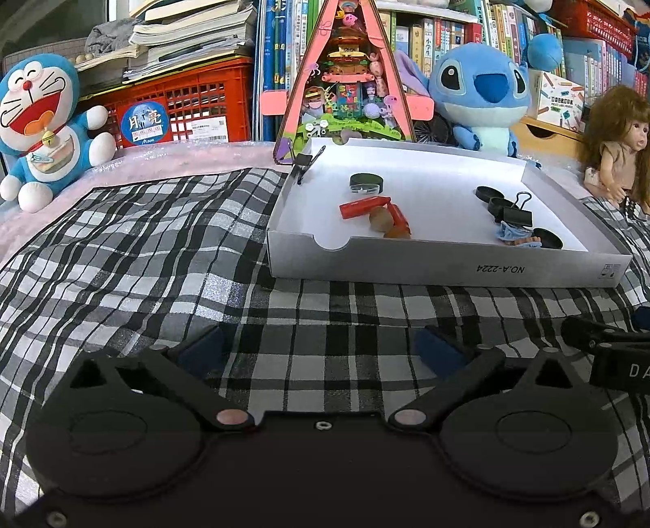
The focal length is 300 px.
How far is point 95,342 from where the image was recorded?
0.131 meters

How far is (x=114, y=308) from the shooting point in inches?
6.37

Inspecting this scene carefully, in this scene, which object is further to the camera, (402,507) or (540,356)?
(540,356)

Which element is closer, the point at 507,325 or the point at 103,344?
the point at 103,344

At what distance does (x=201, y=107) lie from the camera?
0.401 meters

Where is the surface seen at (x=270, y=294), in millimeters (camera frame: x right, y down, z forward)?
(-31, 23, 176)

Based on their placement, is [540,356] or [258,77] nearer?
[540,356]

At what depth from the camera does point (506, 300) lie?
0.169 meters

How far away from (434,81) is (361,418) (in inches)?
15.95

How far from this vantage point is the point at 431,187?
0.300 meters

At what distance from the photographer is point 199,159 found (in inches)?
14.80

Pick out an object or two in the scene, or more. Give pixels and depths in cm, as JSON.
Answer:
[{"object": "red stamp", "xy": [364, 207], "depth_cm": 24.6}, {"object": "black round disc", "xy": [367, 184], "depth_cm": 28.3}, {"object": "black-and-white checked cloth", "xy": [163, 252], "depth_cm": 20.8}, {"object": "shallow white box", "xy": [406, 274], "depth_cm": 17.6}]

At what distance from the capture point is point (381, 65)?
305mm

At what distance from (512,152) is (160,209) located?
43.5cm

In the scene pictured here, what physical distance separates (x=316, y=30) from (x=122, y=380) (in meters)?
0.354

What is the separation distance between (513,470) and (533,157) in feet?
1.781

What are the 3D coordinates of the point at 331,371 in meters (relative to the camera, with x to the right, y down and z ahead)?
(0.004, 0.055, 0.136)

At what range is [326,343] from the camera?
0.491ft
